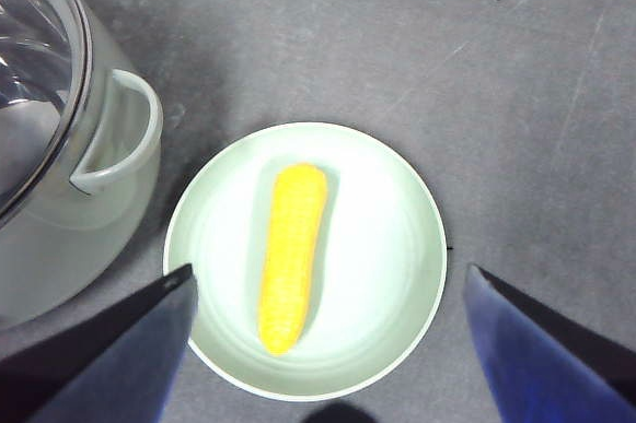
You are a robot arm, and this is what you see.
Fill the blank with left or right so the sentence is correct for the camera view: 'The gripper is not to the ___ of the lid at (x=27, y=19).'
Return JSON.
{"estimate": "left"}

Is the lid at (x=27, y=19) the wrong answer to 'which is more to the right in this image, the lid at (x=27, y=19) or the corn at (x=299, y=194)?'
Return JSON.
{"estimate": "yes"}

